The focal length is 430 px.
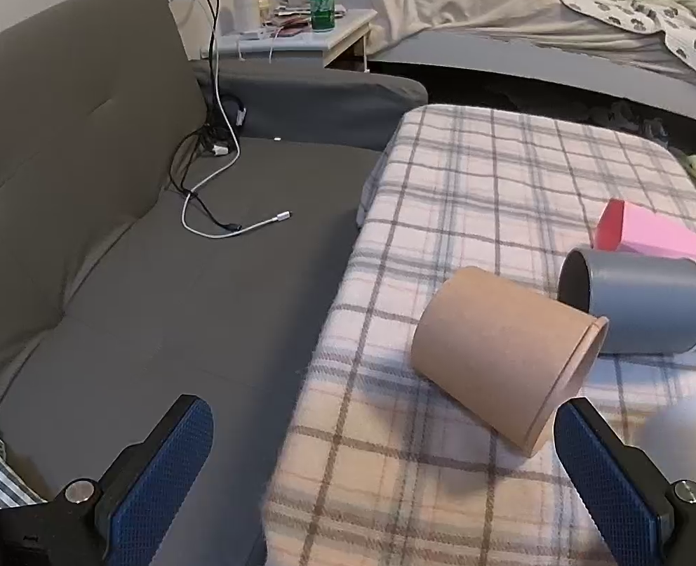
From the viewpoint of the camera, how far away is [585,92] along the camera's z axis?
1602 millimetres

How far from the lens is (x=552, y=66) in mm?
1281

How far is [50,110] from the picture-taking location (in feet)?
1.813

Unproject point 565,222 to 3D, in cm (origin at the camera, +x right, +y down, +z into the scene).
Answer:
(20.9, -5.8, 37.6)

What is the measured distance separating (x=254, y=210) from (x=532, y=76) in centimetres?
118.7

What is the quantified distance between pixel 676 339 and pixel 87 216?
82.7 cm

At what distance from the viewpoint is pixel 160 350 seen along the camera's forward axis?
561mm

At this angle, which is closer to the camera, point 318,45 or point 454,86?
point 318,45

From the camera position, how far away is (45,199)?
22.58 inches

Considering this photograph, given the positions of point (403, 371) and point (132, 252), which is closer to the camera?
point (403, 371)

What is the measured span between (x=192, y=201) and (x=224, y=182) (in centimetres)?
7.7

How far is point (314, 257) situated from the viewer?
2.184 ft

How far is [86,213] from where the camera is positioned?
660mm

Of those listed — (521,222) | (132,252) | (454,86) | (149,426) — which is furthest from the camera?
(454,86)

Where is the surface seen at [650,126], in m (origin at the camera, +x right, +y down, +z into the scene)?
(1.253, -0.660, 1.399)

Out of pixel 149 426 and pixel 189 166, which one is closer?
pixel 149 426

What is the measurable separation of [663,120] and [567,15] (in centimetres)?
73.5

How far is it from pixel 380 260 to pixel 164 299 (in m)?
0.414

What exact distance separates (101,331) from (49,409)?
14.9 cm

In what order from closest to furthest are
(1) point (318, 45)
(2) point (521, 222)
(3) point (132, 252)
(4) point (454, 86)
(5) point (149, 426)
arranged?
(2) point (521, 222)
(5) point (149, 426)
(3) point (132, 252)
(1) point (318, 45)
(4) point (454, 86)

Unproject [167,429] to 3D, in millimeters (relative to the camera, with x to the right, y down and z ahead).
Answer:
(-44, 35, 93)

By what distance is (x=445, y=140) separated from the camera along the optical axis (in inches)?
19.37

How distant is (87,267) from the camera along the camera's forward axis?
0.668 meters
